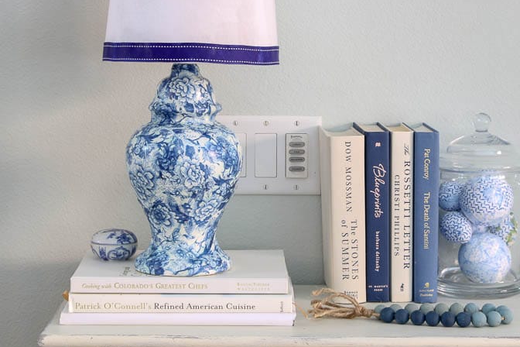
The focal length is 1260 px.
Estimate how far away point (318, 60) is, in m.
1.867
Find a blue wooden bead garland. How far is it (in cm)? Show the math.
Location: (411, 311)
Endpoints: (312, 305), (513, 317)
Apparent span = √((513 - 312)² + (317 - 305)²) = 201 px
Real span ≈ 26.7 cm
Distance = focal length · real span / apparent span = 1260 · 26.7 / 201 = 167.4 cm
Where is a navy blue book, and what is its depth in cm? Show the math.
Location: (376, 211)
Endpoints: (374, 124), (379, 300)
Apparent span = √((379 - 374)² + (300 - 124)²) = 176 px
Real span ≈ 24.3 cm
Distance = focal length · real span / apparent span = 1260 · 24.3 / 176 = 174.0 cm
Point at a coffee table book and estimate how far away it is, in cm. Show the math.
Location: (182, 303)
Endpoints: (69, 303), (293, 303)
Apparent span = 293 - 69 = 224 px
Real span ≈ 29.2 cm
Distance = focal length · real span / apparent span = 1260 · 29.2 / 224 = 164.2 cm
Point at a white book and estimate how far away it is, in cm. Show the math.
Location: (176, 319)
Endpoints: (59, 319), (294, 319)
Apparent span = 294 - 59 = 235 px
Real span ≈ 30.4 cm
Distance = focal length · real span / apparent span = 1260 · 30.4 / 235 = 163.0 cm
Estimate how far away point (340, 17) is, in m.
1.862
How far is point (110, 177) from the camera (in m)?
1.878
